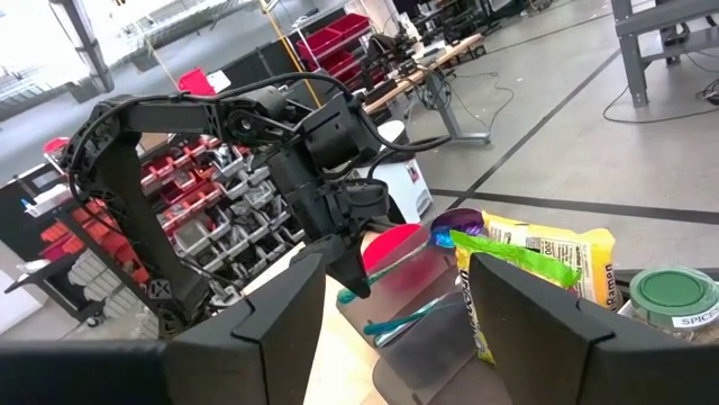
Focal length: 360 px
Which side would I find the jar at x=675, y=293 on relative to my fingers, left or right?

right

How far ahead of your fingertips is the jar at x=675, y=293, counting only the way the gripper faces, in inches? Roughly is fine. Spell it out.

four inches

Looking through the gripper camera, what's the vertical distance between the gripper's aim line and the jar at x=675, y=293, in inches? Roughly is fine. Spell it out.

down three inches

